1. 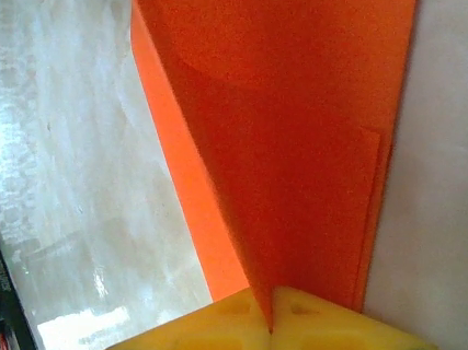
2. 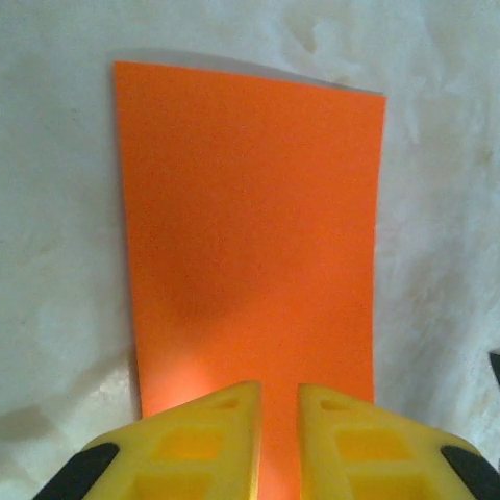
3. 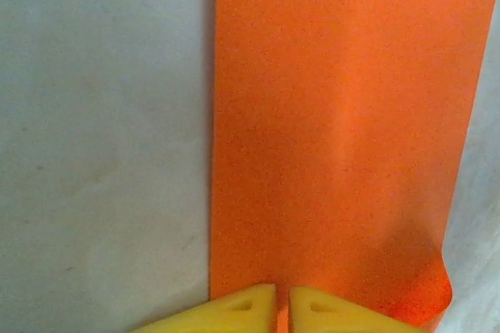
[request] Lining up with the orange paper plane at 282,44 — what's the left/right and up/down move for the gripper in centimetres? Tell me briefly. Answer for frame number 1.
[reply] Slide 0.2 centimeters to the right and 5.3 centimeters up.
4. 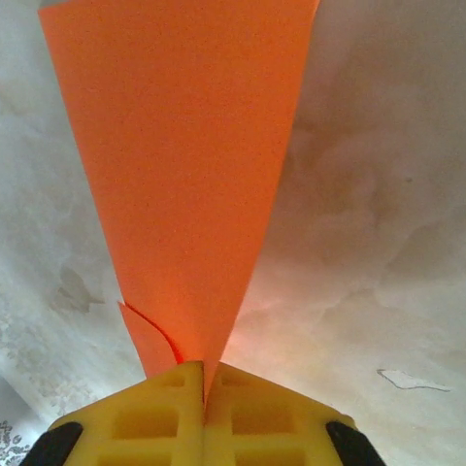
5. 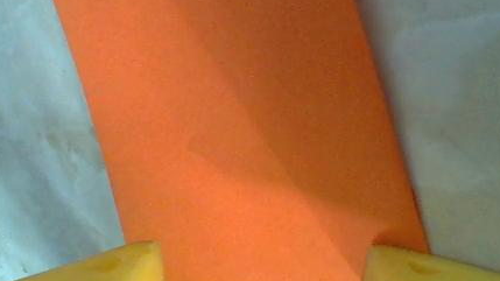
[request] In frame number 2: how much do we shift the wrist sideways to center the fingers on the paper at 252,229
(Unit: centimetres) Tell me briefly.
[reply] Something like 0.8 centimeters to the left.
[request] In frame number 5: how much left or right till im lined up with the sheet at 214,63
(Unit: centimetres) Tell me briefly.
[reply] Estimate: 1.3 centimeters to the left.
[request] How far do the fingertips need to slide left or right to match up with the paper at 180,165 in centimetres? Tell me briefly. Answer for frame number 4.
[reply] 0.5 centimeters to the left, roughly.
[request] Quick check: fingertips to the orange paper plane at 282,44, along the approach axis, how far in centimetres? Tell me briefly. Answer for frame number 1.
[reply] Estimated 1.7 centimeters.
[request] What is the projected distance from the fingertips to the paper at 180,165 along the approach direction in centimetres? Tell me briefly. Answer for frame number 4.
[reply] That'd be 3.0 centimeters.
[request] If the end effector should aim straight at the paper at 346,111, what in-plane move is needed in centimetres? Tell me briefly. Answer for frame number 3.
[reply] Shift 1.4 centimeters to the right and 4.1 centimeters up.
